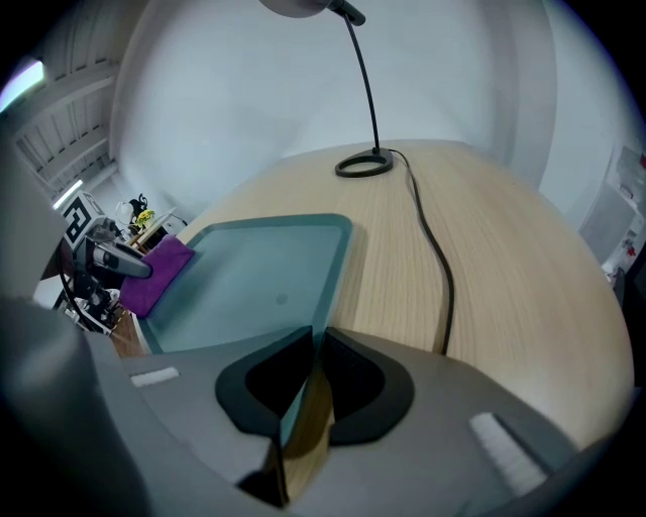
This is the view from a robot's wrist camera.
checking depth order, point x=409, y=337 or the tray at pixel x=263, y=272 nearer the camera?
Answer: point x=409, y=337
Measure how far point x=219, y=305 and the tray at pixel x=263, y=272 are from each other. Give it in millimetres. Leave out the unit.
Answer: 63
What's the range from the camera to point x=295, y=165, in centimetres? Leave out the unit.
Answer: 54.3
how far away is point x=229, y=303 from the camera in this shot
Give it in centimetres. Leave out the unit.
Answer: 14.5
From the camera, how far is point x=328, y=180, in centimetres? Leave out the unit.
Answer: 33.0
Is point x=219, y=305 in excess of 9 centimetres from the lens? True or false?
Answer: True
